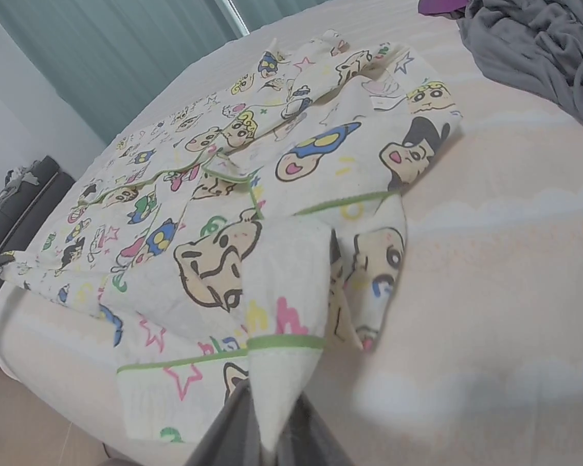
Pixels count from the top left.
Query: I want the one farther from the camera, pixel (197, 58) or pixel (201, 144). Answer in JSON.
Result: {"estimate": "pixel (197, 58)"}
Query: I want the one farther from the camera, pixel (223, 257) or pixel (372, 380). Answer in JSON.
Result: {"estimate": "pixel (223, 257)"}
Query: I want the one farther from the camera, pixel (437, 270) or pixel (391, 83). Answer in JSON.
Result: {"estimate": "pixel (391, 83)"}
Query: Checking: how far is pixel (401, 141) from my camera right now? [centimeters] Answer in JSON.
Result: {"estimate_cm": 13.7}
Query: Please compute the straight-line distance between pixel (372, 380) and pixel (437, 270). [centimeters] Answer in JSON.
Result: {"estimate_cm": 5.2}
